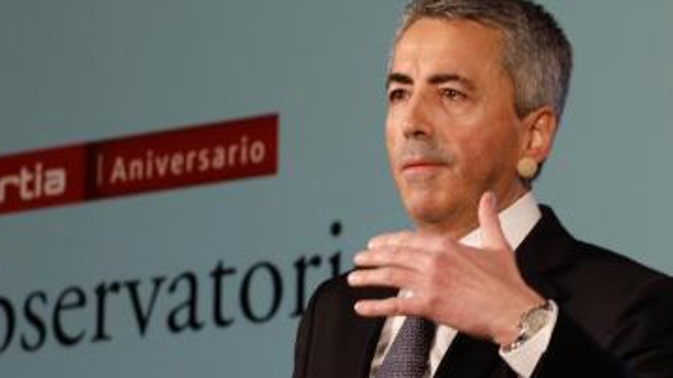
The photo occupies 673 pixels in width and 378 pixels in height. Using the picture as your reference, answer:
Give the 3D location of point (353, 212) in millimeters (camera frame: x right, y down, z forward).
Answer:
(34, 47, 9116)

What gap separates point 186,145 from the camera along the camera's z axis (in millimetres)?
9717

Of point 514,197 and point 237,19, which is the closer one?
point 514,197

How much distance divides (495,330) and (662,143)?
124 inches

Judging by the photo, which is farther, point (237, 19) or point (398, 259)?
point (237, 19)

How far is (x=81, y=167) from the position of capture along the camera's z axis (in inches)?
394

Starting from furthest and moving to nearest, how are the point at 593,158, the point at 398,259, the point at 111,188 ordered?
1. the point at 111,188
2. the point at 593,158
3. the point at 398,259

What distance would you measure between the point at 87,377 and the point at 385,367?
412 cm

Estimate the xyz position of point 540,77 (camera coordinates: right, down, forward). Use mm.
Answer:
(264, -144, 5918)

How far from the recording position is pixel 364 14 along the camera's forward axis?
928 centimetres

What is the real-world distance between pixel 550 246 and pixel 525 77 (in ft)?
0.72

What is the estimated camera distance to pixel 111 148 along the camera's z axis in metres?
9.95

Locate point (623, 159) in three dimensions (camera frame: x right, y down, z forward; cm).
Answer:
(52, -5, 834)

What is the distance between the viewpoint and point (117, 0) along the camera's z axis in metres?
10.1

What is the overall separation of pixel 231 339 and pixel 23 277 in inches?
32.8

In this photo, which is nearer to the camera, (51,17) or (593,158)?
(593,158)

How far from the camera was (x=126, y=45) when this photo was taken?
10055mm

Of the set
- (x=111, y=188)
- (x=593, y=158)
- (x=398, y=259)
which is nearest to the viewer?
(x=398, y=259)

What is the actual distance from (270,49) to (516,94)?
146 inches

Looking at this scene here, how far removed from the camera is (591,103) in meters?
8.45

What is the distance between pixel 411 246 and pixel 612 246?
125 inches

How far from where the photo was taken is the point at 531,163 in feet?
19.5

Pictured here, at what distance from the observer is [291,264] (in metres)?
9.32
